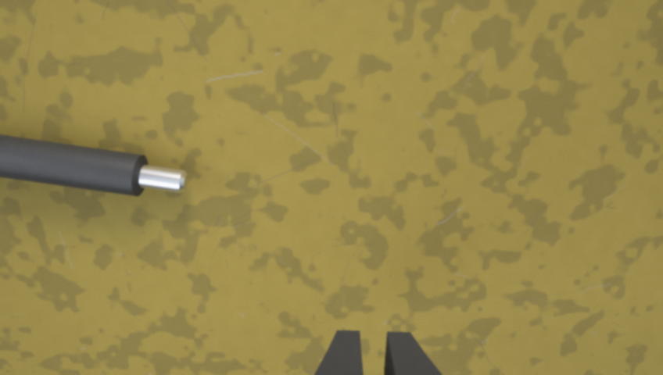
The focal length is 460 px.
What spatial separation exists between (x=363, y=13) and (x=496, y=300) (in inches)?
3.30

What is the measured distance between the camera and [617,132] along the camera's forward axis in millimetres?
111

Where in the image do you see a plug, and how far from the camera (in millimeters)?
[84,167], 105 millimeters

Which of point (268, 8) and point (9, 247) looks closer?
point (268, 8)

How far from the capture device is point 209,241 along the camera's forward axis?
12.2cm

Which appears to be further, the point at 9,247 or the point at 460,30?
the point at 9,247

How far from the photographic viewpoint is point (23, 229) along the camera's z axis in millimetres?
122

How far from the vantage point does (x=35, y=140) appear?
0.108 metres

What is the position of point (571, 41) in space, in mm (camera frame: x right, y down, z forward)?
(54, -33, 104)

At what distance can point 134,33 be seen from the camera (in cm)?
10.4

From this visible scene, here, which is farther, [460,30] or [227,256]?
[227,256]

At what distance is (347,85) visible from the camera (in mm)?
108

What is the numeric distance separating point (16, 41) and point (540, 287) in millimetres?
145

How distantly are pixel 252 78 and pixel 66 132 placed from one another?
0.158ft

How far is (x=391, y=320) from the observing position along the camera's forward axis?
0.428 feet

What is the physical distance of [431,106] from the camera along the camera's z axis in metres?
0.109

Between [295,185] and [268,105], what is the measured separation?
2.1 cm

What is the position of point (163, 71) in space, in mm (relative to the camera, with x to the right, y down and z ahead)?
(-39, -27, 107)
